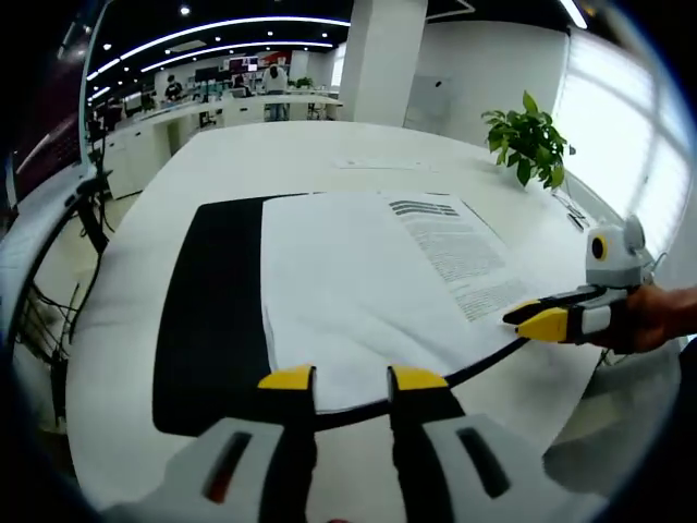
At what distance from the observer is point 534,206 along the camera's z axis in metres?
0.561

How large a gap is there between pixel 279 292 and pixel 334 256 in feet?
0.246

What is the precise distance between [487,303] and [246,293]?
0.835 ft

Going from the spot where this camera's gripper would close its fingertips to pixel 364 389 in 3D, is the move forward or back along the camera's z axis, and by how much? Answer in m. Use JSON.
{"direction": "forward", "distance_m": 0.037}

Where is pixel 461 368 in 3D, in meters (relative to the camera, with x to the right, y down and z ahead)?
(0.095, 0.092, 0.166)

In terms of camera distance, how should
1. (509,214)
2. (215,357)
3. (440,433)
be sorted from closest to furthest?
(440,433) → (215,357) → (509,214)

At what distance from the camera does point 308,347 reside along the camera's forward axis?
0.569ft

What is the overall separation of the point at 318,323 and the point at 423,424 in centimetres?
14.2

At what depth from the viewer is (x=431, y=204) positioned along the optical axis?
0.376 meters

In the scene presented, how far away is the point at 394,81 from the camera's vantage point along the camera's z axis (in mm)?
2161

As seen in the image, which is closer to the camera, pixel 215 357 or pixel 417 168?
pixel 215 357

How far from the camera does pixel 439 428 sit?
54 millimetres

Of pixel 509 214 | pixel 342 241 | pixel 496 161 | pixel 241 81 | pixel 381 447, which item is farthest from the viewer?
pixel 241 81

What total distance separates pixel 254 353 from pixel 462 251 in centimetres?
27.6

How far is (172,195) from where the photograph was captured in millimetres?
324

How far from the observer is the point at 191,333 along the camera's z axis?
162mm

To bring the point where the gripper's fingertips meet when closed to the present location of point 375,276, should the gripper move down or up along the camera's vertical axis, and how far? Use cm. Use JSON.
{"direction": "up", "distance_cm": 4.4}

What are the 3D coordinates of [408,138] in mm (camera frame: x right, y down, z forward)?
(237, -504, 824)

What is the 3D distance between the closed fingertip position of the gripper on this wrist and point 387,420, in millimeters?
68

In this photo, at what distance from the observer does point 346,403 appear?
0.143 meters

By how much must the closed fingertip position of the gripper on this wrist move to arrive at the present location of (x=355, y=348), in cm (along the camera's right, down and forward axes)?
(0.0, 1.1, 6.1)

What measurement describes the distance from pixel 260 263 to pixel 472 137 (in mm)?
2960

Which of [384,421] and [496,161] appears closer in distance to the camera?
[384,421]

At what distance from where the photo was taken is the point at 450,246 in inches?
11.40

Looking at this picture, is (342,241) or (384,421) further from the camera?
(342,241)

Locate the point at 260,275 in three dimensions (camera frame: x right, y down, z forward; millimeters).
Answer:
(-93, 13, 223)

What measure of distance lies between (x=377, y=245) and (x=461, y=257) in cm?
11.3
